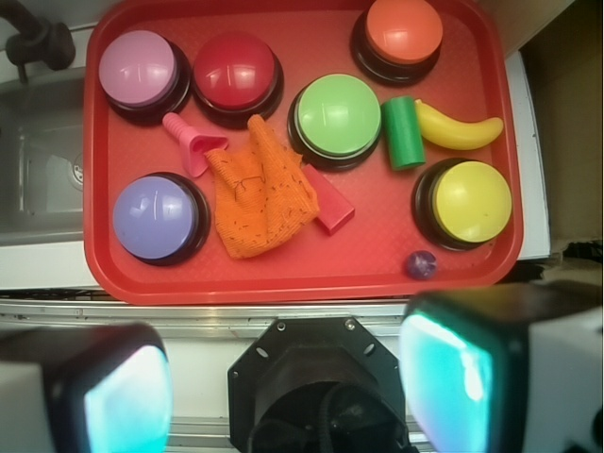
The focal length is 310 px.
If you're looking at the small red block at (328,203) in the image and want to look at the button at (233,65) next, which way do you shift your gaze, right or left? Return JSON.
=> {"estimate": "left"}
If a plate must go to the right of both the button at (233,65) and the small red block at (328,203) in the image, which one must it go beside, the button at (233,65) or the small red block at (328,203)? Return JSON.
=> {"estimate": "the small red block"}
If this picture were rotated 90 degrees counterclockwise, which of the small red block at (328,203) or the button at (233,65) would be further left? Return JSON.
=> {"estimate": "the button"}
